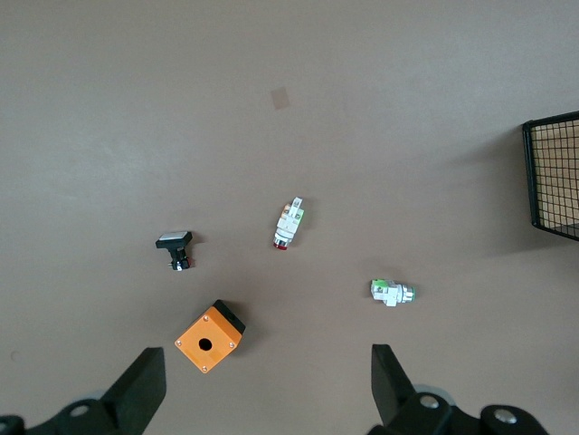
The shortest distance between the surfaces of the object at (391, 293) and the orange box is 9 inches.
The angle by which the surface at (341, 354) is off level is 0 deg.
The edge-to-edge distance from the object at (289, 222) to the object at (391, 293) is 6 inches.
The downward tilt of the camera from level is 78 deg.
